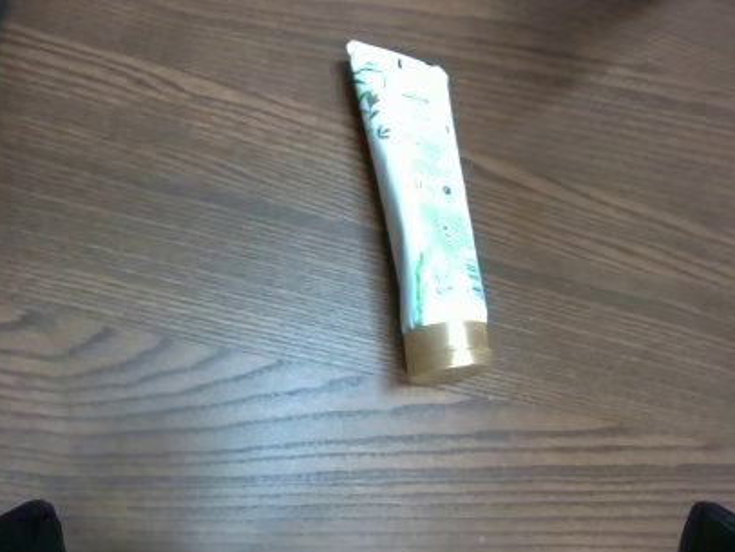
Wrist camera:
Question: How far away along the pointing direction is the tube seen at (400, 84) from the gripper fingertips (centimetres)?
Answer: 31.5 cm

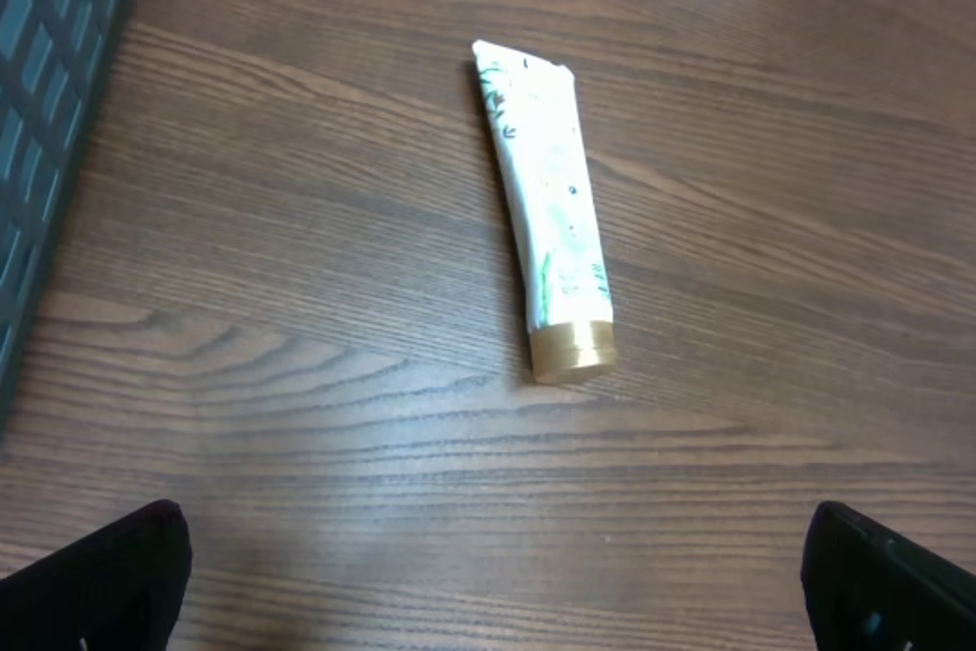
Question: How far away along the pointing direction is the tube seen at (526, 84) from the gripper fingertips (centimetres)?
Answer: 31.5 cm

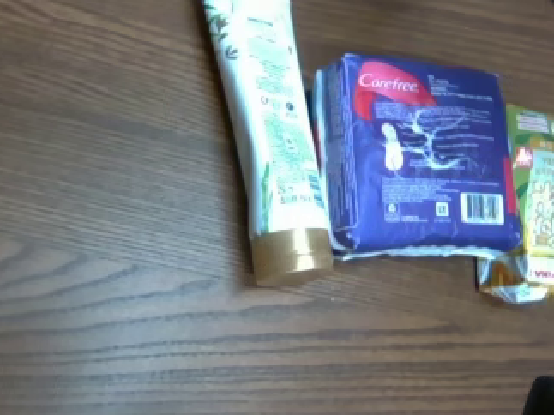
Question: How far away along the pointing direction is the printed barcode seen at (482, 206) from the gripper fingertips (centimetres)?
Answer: 24.5 cm

